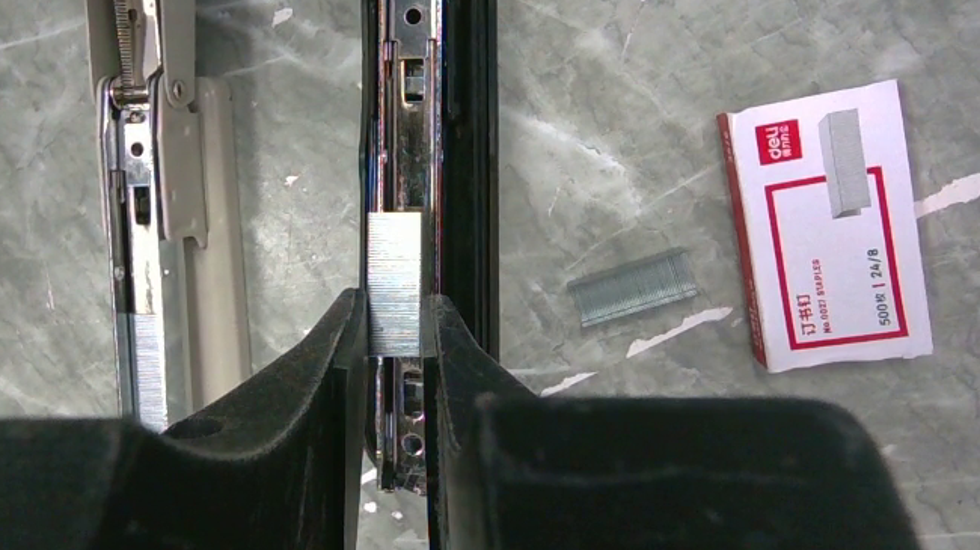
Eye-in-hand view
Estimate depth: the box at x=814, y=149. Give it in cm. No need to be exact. 16 cm
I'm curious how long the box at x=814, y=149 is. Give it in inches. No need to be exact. 3 in
